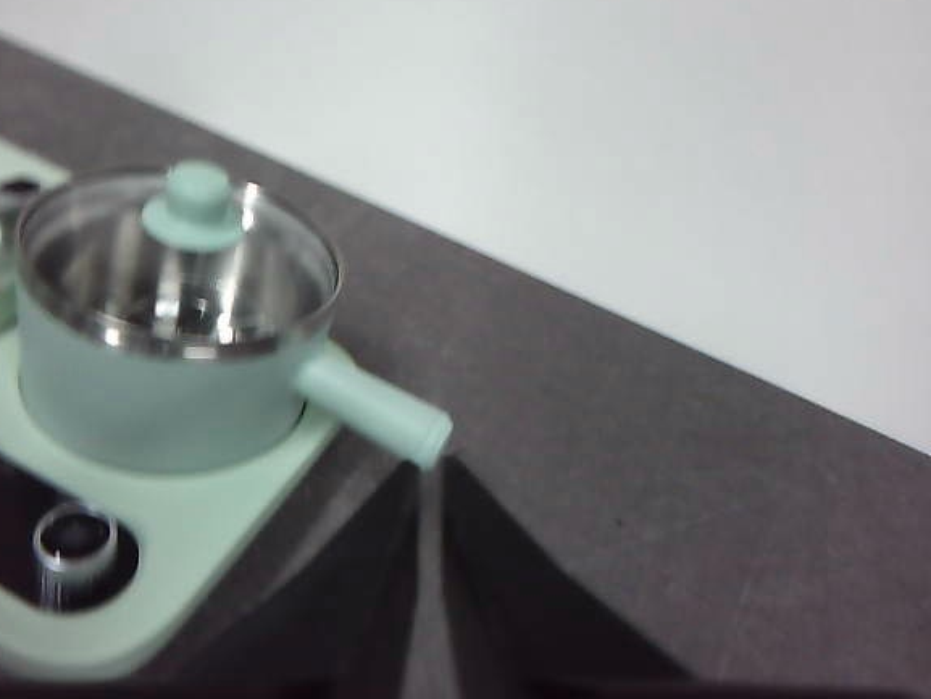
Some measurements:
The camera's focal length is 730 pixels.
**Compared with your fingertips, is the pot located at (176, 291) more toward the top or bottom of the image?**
The pot located at (176, 291) is nearer the top of the image than the fingertips.

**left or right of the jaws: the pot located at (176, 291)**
Pretty sure it's left.

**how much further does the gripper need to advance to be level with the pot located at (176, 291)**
It's 11.0 inches.

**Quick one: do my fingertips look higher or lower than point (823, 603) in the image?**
The fingertips are higher in the image.

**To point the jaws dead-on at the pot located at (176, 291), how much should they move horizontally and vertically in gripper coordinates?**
Shift 5.5 inches to the left and 2.6 inches down.

